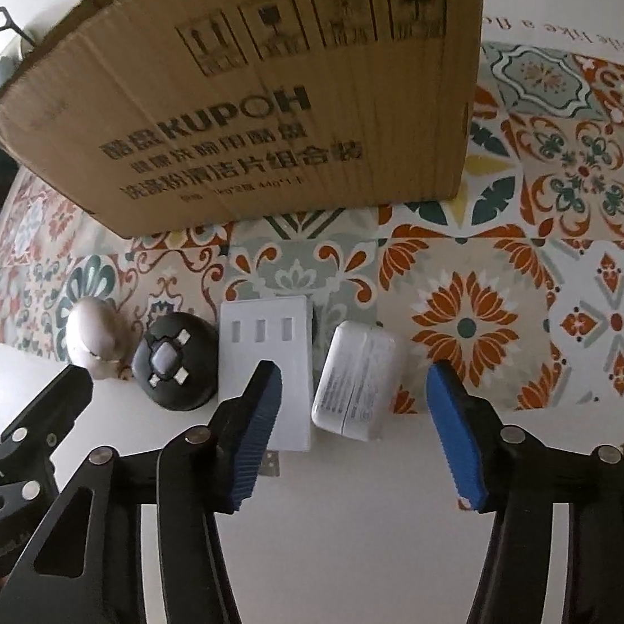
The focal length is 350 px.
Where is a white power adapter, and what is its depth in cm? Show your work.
Pixel: (359, 380)
Endpoints: (343, 437), (377, 326)
Size in pixels = sqrt((377 - 343)^2 + (437 - 326)^2) = 116 px
Actual size ≈ 4.3 cm
Depth = focal length * actual size / size in pixels = 350 * 4.3 / 116 = 13.0 cm
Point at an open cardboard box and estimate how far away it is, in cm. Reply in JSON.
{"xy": [257, 108], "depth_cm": 11.6}
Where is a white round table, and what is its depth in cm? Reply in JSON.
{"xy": [403, 539], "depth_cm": 13.5}
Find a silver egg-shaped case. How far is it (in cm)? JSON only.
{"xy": [96, 337], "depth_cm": 16.9}
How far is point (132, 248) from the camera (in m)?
0.219
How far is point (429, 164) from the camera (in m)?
0.153
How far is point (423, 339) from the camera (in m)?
0.167
